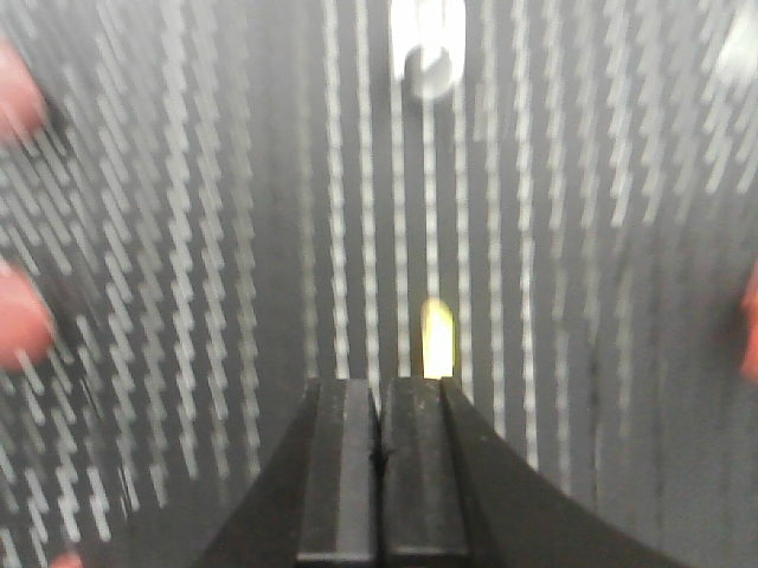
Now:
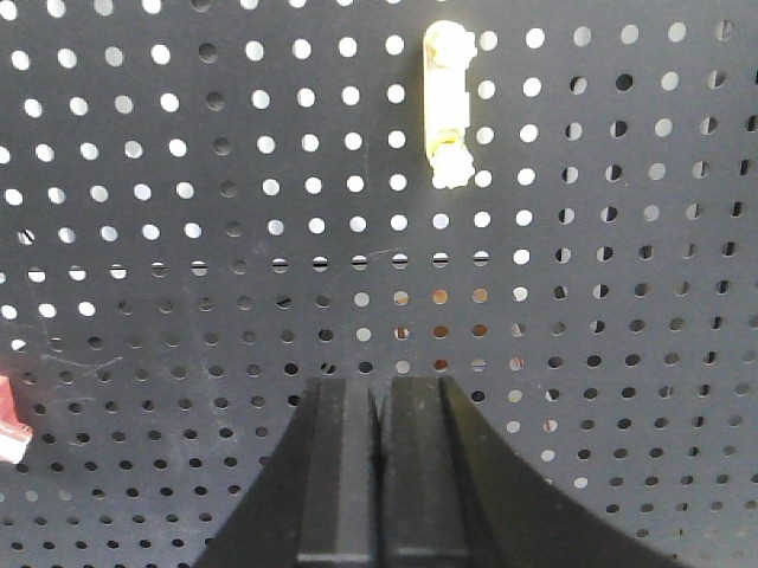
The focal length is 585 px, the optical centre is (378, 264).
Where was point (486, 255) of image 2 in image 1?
hidden
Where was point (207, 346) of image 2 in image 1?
hidden
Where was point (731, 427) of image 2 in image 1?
out of view
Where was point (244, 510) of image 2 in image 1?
on the gripper
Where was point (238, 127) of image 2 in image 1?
[279, 368]
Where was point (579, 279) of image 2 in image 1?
hidden
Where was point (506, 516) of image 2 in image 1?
on the gripper
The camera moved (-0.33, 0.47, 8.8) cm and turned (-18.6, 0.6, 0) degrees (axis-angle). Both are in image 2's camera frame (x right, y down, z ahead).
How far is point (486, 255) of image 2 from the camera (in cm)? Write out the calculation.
Match in image 1: hidden, so can't triangulate
Depth by eye ≈ 23.3 cm
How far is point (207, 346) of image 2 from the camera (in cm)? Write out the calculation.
Match in image 1: hidden, so can't triangulate
Depth by eye ≈ 24.7 cm
